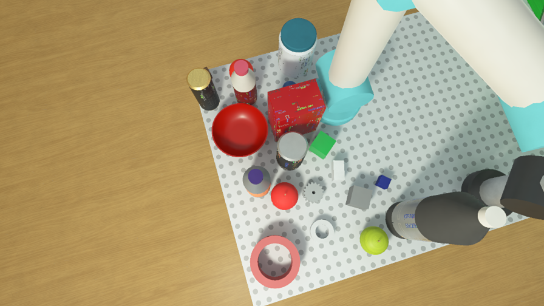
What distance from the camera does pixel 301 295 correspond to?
1.407 m

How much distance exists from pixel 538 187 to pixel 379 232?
298 millimetres

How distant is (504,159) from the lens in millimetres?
776

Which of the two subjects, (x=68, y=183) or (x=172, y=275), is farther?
(x=68, y=183)

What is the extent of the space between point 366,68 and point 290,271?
44.2 cm

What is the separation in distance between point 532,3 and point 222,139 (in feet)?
3.071

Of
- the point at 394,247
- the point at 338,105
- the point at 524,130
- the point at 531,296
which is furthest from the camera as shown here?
the point at 531,296

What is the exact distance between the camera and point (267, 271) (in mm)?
714

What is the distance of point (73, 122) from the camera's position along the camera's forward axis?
1587mm

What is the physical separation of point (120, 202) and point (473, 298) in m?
1.697

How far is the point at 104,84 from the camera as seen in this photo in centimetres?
163.5

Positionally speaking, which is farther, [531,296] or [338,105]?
[531,296]

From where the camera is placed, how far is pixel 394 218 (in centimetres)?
68.8

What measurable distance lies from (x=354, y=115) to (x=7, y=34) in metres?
1.970

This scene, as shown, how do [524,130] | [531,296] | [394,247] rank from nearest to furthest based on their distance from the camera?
[524,130], [394,247], [531,296]

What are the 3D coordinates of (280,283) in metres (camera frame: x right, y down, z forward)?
(0.017, 0.278, 0.664)

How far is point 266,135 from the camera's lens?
2.448 ft

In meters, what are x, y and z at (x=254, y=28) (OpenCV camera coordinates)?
(-0.099, -0.683, 1.713)

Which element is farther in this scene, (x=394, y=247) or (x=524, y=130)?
(x=394, y=247)

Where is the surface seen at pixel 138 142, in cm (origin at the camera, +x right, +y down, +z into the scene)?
(-67.0, -5.3, 156.5)

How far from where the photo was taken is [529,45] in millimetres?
345

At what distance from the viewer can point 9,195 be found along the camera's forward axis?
1503 mm

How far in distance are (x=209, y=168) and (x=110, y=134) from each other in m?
0.534
